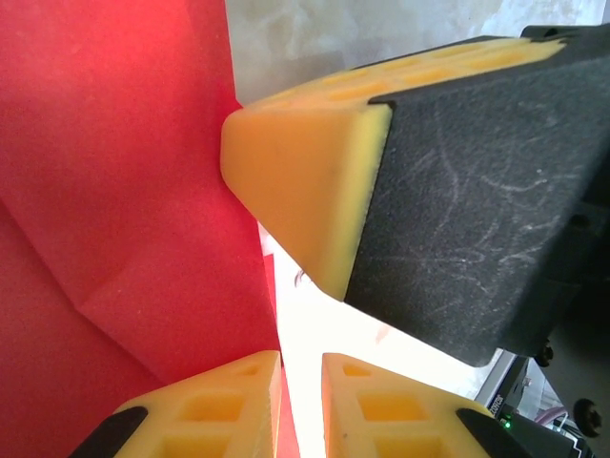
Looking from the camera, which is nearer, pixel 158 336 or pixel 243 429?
pixel 243 429

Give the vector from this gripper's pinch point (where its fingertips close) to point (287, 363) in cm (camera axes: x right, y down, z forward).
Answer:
(-0.4, 0.7, 2.5)

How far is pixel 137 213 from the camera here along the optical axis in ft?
0.243

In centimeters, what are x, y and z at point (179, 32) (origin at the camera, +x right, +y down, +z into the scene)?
(-2.3, -3.8, 7.2)

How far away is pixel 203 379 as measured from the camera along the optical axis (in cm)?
7.4

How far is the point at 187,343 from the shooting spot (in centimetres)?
8.7

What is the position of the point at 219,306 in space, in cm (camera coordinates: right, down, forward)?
(-1.9, 1.8, 9.1)

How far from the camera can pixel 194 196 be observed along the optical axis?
82 millimetres

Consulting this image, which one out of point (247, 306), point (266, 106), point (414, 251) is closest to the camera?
point (414, 251)

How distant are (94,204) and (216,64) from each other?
1.49 inches

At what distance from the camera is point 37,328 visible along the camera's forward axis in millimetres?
65

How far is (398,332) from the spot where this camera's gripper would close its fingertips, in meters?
0.093

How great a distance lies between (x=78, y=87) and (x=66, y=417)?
61 millimetres

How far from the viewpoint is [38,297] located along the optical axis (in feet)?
0.211

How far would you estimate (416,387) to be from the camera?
0.070 meters

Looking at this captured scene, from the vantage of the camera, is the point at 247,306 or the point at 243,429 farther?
the point at 247,306

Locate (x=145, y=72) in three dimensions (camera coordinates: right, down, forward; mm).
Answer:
(-28, -29, 69)

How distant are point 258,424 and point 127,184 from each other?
4.9 cm

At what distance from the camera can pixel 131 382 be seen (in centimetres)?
8.0

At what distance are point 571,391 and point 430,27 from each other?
127 millimetres

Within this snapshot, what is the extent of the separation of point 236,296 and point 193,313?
12 millimetres

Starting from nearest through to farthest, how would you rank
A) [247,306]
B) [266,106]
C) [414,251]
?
1. [414,251]
2. [266,106]
3. [247,306]

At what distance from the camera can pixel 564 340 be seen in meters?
0.063

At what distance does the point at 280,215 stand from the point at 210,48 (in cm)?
3.8

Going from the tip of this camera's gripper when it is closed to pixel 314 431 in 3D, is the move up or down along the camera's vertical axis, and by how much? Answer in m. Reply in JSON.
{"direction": "down", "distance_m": 0.040}

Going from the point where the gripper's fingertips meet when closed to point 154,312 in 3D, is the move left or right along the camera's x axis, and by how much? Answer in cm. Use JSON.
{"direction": "left", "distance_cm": 3.2}

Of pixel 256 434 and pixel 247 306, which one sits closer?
pixel 256 434
